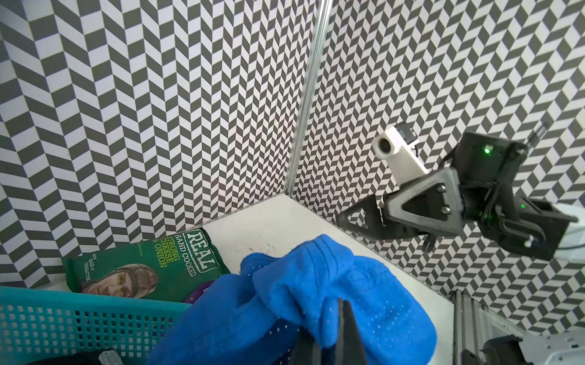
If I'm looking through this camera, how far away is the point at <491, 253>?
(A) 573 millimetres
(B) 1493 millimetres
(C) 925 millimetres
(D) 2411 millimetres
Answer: (A) 573 millimetres
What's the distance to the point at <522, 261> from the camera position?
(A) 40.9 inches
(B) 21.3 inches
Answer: (B) 21.3 inches
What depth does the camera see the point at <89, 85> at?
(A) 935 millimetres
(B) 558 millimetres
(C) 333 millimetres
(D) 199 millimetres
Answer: (C) 333 millimetres
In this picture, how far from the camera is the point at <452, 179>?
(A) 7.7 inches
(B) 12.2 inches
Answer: (A) 7.7 inches
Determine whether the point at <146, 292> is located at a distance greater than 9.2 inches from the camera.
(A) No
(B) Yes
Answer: (B) Yes
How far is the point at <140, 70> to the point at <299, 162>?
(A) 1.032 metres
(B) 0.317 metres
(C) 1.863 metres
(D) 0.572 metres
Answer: (D) 0.572 metres
